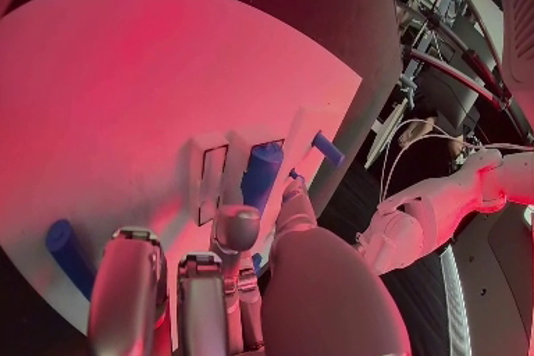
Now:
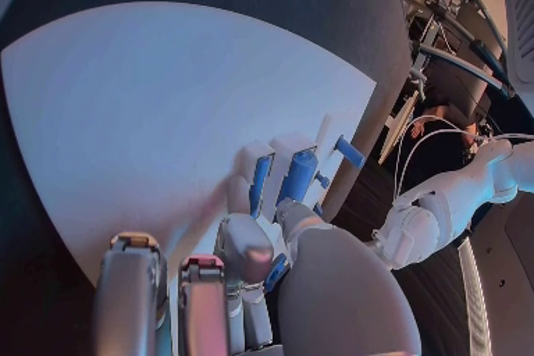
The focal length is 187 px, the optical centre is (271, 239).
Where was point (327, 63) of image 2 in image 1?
[301, 47]
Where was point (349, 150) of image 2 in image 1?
[329, 149]
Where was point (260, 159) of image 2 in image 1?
[209, 151]
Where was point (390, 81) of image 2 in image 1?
[377, 81]
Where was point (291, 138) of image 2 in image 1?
[254, 129]
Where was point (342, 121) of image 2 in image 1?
[321, 116]
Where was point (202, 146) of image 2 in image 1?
[137, 135]
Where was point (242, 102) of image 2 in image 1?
[187, 83]
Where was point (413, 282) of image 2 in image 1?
[396, 288]
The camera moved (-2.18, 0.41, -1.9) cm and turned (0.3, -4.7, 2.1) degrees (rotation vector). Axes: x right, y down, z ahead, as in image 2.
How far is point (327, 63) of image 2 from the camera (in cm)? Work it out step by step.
In image 1: (301, 47)
Lens distortion: too large to triangulate
Depth by eye ~ 13.6 cm
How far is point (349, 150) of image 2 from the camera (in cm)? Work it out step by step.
In image 1: (329, 149)
Lens distortion: too large to triangulate
Depth by eye ~ 22.8 cm
